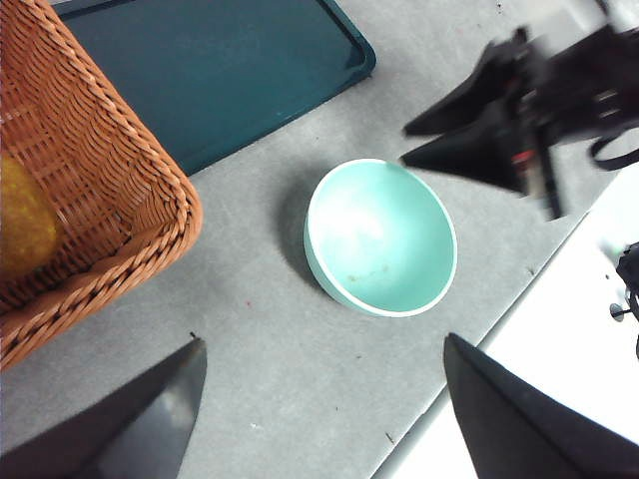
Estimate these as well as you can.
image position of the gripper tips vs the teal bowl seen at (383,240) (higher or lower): lower
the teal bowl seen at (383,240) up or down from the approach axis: down
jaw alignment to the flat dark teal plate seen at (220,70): left 9.1 centimetres, then up 7.1 centimetres
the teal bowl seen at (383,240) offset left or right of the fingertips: right 4.8 centimetres
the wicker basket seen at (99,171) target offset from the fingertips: left 14.8 centimetres, then up 1.0 centimetres, then forward 18.7 centimetres
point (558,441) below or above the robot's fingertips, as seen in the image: below
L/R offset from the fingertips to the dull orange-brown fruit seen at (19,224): left 16.3 centimetres
